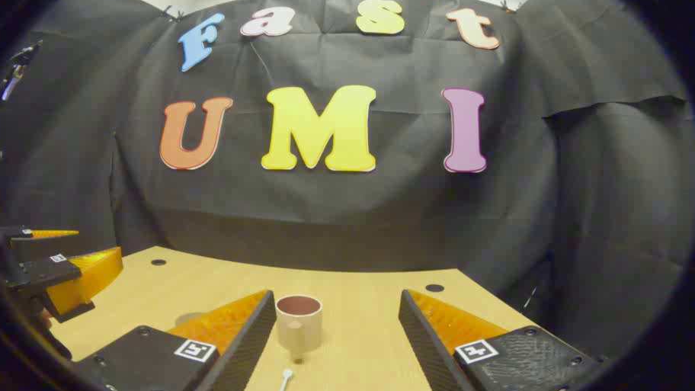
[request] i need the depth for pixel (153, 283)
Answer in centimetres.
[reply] Estimated at 46.0 cm.
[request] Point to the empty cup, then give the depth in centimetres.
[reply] (299, 322), 31.2 cm
